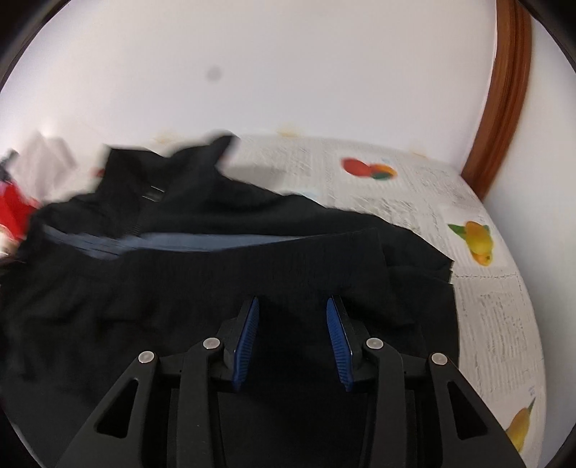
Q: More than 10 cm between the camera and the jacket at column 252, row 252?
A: Yes
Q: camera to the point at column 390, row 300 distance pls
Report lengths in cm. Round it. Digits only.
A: 12
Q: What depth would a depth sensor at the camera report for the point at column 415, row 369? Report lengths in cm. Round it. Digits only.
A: 6
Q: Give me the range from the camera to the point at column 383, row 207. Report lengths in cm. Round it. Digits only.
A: 26
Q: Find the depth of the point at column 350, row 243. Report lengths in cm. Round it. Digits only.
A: 13
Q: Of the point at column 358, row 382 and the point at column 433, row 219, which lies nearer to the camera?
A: point at column 358, row 382
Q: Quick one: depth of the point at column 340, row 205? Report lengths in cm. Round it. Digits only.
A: 25
